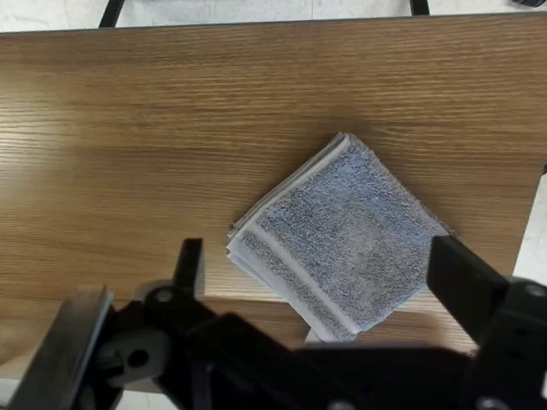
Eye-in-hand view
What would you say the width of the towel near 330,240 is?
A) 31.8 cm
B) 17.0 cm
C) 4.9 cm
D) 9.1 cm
B
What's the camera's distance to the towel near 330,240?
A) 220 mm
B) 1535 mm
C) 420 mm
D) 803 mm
C
